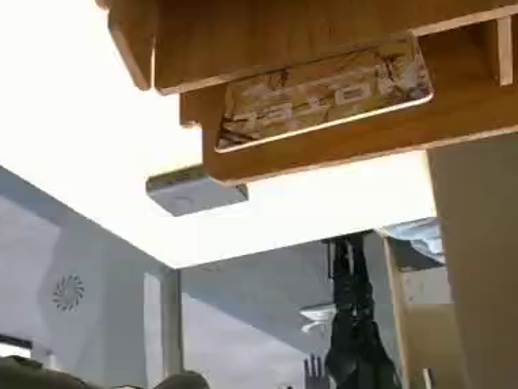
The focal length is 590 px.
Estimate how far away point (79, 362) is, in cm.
144.3
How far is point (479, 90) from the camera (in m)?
0.170
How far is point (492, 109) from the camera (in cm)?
16.6
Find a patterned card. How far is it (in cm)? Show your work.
Location: (347, 87)
Edges: (223, 118), (424, 67)
Size in the image = sqrt((424 - 223)**2 + (118 - 67)**2) = 207 px
True size ~ 5.2 cm
Distance = focal length * true size / size in the image = 590 * 5.2 / 207 = 14.8 cm
